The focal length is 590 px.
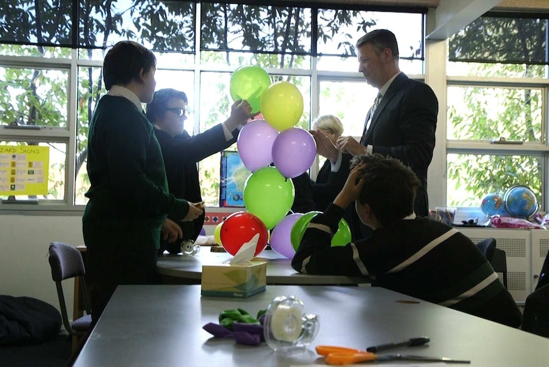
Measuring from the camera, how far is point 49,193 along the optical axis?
15.7 feet

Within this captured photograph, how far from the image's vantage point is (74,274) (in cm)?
264

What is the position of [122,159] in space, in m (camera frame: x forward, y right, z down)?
(1.78, -0.46, -0.07)

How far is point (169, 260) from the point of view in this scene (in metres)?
2.21

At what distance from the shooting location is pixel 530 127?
208 inches

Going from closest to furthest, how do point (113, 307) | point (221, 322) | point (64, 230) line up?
1. point (221, 322)
2. point (113, 307)
3. point (64, 230)

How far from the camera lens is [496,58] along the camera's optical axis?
5.20 metres

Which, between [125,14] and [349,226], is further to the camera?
[125,14]

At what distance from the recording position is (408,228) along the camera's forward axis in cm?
170

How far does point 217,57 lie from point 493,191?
8.72 ft

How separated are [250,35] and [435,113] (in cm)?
291

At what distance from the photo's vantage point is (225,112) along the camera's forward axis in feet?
16.2

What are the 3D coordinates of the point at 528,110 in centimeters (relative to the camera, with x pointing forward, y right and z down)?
(530, 229, -66)

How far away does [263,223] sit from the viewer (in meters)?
2.40

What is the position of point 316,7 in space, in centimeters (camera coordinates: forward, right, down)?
(506, 36, -151)

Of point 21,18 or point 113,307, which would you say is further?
point 21,18

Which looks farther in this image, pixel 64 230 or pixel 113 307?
pixel 64 230

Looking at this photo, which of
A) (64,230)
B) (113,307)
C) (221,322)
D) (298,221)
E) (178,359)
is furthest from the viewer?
(64,230)

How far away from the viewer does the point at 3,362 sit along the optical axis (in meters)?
3.41

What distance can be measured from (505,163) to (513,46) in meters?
1.04

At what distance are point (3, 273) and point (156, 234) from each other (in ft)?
10.6

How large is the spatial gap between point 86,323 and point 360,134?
3.08m

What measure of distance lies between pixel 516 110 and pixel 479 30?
0.79 m
